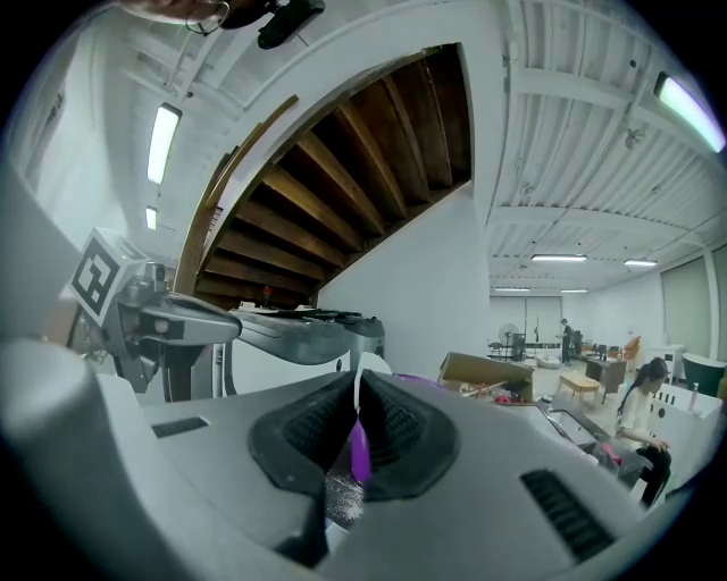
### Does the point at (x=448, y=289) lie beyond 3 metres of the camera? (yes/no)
No.

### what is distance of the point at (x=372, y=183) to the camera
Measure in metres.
The camera is 1.184 metres from the point at (x=372, y=183).

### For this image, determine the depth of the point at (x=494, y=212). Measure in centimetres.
Approximately 177.3 centimetres.

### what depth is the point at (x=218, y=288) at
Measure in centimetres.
126.3 centimetres from the camera.

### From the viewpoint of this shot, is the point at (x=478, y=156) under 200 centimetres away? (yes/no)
Yes.

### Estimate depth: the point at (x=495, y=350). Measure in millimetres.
Close to 4710 millimetres.

